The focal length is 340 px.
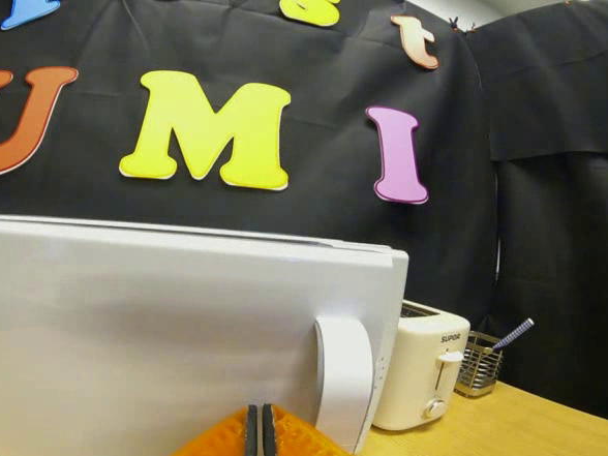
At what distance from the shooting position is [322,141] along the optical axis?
749 mm

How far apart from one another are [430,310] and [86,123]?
71.9cm

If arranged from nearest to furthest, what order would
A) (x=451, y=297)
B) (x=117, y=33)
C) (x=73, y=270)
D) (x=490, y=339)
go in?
(x=73, y=270)
(x=490, y=339)
(x=117, y=33)
(x=451, y=297)

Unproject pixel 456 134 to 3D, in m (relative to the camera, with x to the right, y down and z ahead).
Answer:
(0.468, -0.331, 0.904)

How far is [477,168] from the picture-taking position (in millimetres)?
905

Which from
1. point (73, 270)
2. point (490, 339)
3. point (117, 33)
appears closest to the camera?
point (73, 270)

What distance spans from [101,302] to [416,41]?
120.2 centimetres

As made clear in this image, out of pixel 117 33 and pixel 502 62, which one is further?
pixel 502 62

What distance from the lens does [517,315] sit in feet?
2.620

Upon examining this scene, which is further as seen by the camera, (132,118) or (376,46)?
(376,46)

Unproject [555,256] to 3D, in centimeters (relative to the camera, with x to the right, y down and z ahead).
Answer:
(71.8, 6.5, 73.6)

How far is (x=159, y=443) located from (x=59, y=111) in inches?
27.80

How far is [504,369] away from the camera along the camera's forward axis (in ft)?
2.583

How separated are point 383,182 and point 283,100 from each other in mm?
321

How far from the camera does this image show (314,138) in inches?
29.27

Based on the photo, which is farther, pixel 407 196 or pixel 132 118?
pixel 407 196

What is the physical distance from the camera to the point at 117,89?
56.9 centimetres

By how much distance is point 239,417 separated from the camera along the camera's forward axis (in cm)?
11.9

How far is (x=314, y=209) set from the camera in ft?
2.326

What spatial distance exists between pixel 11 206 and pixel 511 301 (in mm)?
1268

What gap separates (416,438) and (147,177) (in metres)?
0.666

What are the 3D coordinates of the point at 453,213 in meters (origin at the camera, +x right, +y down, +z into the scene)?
(0.419, -0.054, 0.863)

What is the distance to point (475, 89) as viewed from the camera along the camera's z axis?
95.6 centimetres
